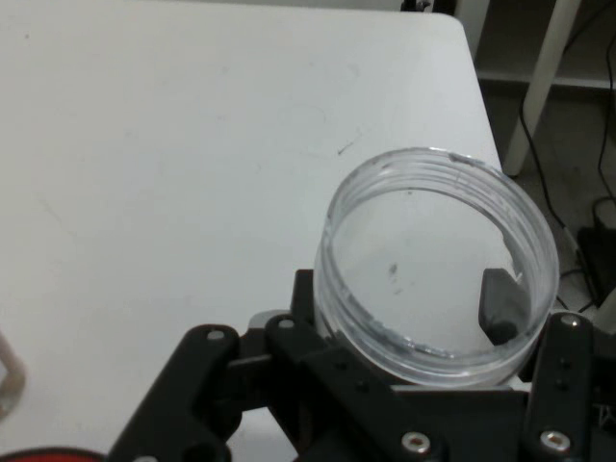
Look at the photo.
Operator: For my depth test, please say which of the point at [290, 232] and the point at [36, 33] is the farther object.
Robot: the point at [36, 33]
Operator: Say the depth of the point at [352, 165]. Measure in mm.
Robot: 532mm
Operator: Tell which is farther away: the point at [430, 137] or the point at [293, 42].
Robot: the point at [293, 42]
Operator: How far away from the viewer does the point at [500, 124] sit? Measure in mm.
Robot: 1447mm
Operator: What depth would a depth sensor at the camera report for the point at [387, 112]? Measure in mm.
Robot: 585mm
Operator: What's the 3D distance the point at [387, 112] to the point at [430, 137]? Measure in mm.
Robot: 54mm
